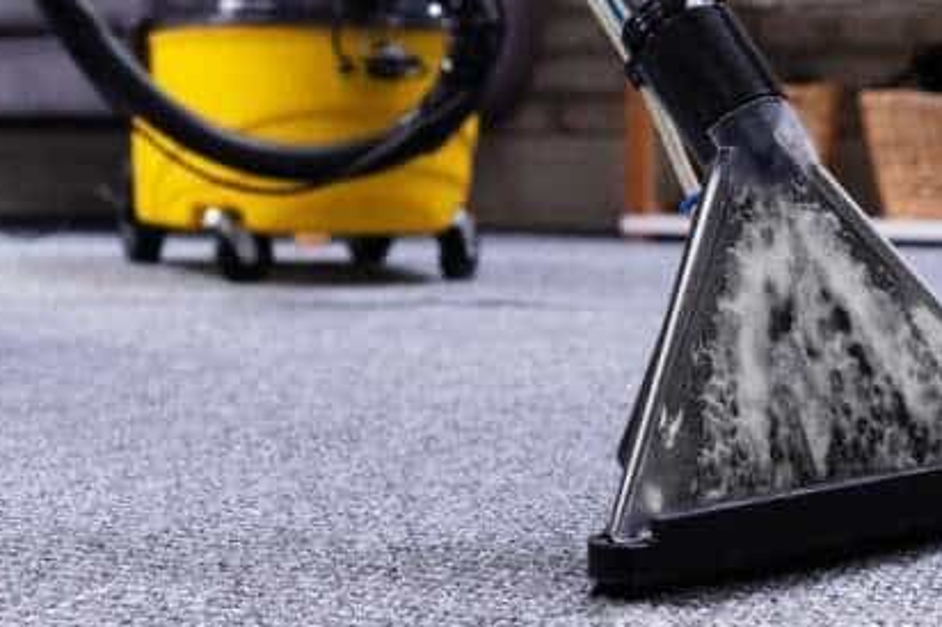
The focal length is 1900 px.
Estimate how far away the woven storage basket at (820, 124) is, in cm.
285.0
